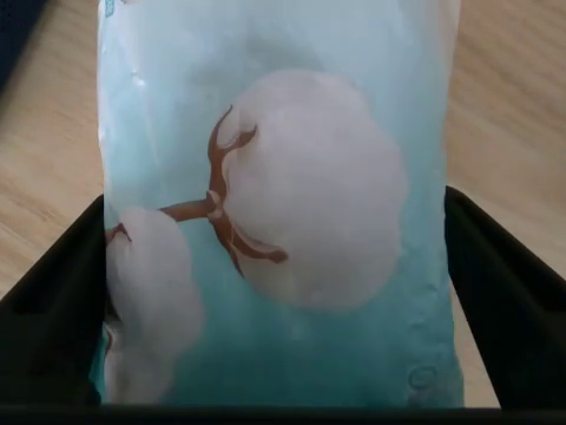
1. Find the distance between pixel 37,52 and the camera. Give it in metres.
Roughly 0.159 metres.
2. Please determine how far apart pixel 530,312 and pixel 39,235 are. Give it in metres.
My estimate is 0.168 metres.
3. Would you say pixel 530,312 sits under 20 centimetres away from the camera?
yes
